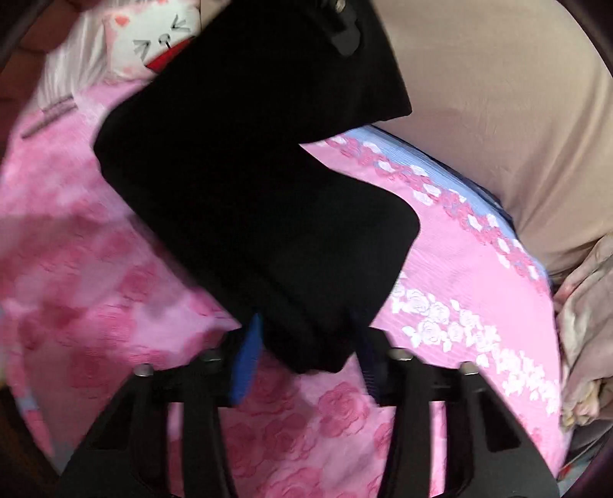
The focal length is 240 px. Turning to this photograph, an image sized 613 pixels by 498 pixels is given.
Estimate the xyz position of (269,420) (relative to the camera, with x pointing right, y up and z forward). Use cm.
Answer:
(-2.0, -9.1, 10.0)

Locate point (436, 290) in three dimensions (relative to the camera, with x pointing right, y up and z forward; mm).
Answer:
(126, -40, 203)

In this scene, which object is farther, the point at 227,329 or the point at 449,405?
the point at 227,329

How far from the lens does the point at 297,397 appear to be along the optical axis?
0.113m

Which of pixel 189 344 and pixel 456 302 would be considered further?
pixel 456 302

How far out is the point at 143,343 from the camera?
10.4cm

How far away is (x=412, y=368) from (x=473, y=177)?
0.498 metres

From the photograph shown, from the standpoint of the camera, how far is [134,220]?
148mm

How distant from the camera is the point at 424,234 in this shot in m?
0.262

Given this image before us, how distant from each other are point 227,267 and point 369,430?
130mm

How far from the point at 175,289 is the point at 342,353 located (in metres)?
0.108

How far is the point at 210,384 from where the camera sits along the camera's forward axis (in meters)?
0.063

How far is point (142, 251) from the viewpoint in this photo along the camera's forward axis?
5.44 inches

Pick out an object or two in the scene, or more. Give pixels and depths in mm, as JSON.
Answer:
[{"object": "black fleece pants", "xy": [245, 199], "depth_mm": 157}]

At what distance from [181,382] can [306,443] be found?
0.262ft

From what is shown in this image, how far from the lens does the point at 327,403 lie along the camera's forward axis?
0.375 ft

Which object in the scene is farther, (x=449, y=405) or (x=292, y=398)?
(x=292, y=398)

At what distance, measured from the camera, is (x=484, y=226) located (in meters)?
0.347
